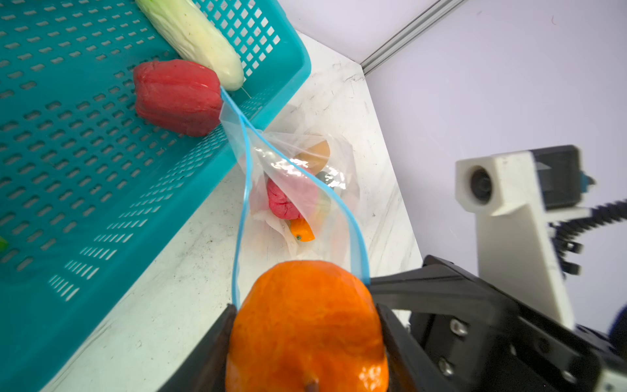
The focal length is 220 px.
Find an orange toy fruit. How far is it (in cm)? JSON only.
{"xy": [308, 338], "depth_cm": 6.7}
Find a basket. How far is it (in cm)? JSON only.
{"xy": [105, 181], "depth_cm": 19.2}
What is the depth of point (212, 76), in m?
0.222
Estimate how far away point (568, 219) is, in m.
0.112
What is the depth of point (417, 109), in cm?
64.4
